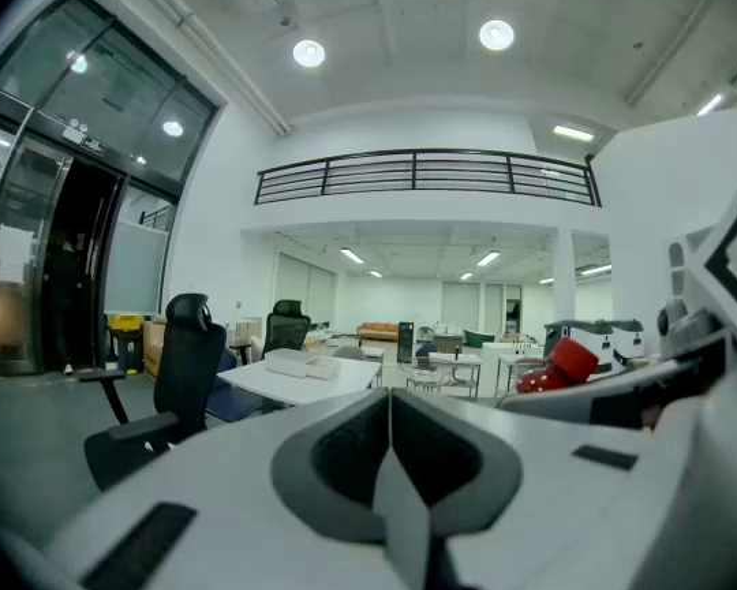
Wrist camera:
1. distance from camera to the surface at (x=453, y=331)?
5.75 meters
2. Between the surface at (x=466, y=213) and the surface at (x=431, y=130), which is further from where the shot was taken?
the surface at (x=431, y=130)
3. At what distance from the camera does the surface at (x=378, y=290) appear?
6.87 meters
4. Estimate how far from the lens the surface at (x=268, y=302) is.
4.31 meters
5. depth of the surface at (x=356, y=193)
2.81 meters
